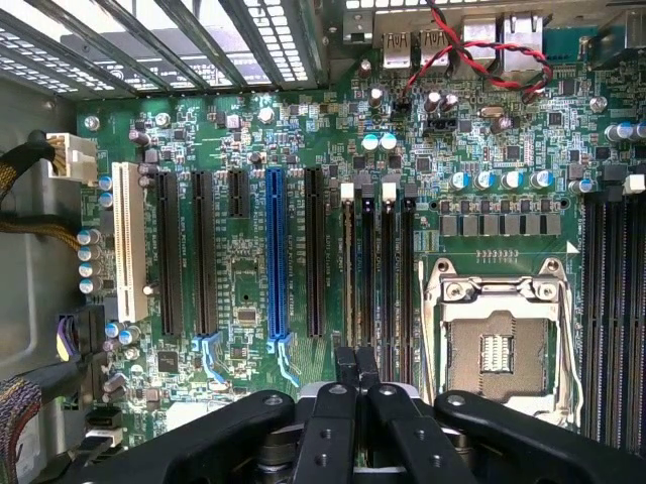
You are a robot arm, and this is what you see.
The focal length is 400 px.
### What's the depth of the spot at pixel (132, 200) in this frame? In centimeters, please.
21.1

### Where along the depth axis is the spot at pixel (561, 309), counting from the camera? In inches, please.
8.0

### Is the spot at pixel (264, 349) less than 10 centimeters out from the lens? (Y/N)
N

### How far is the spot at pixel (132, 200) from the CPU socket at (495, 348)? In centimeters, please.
20.8

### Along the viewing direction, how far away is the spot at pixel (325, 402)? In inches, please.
4.1

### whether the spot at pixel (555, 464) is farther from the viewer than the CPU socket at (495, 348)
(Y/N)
N

